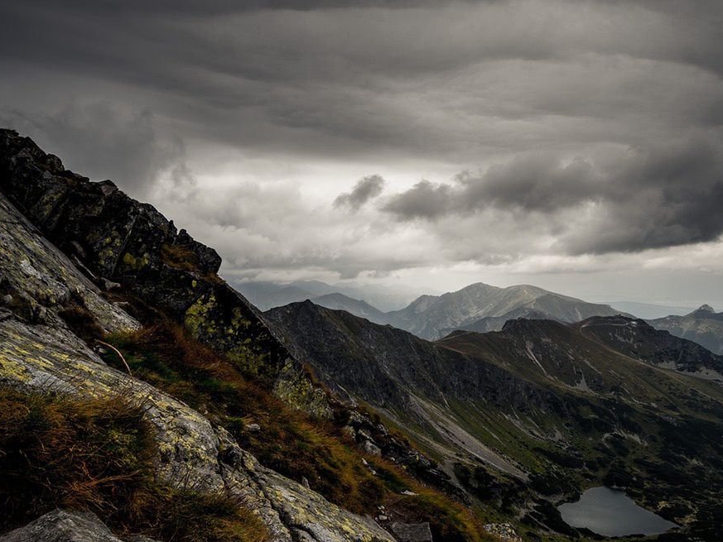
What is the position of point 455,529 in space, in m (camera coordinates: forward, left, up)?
(15.65, -3.72, -10.12)

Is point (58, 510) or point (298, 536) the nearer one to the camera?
point (58, 510)

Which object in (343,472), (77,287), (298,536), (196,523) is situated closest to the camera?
(196,523)

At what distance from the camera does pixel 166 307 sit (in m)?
24.0

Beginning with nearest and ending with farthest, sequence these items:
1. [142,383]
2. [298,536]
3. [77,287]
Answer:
[298,536] < [142,383] < [77,287]

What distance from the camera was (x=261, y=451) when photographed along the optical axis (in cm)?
1350

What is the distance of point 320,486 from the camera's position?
13.8m

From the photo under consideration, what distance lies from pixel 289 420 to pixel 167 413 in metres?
6.82

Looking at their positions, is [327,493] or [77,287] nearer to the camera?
[327,493]

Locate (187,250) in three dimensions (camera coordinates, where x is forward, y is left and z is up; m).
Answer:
(28.23, 10.50, 1.12)

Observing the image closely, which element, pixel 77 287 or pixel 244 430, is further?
pixel 77 287

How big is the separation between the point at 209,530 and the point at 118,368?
335 inches

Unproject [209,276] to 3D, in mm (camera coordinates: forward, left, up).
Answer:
(26533, 8721, -485)

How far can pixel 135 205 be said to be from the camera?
2660 centimetres

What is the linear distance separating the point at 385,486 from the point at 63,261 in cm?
1657

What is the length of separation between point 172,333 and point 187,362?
262 centimetres

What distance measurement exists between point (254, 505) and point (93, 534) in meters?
4.66

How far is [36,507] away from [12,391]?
2326mm

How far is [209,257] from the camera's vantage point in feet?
112

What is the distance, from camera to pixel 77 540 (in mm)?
5012

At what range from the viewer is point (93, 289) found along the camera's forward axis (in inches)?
779

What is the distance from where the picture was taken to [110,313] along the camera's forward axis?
18.5 metres

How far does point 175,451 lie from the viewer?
9191 mm
